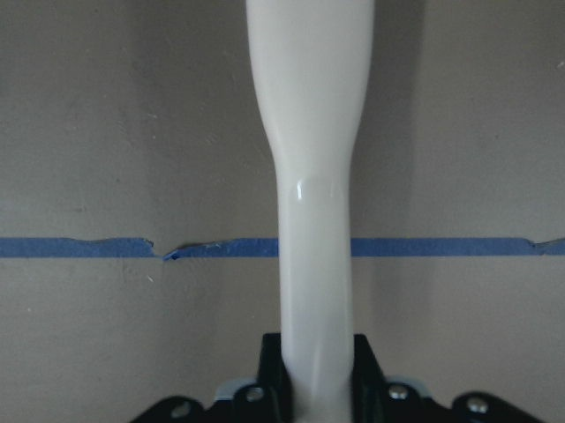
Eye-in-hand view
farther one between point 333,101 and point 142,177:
point 142,177
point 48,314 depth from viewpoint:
20.1 cm
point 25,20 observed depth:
16.6 cm
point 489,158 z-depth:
19.6 cm
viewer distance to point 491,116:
19.1 cm
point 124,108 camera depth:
17.8 cm
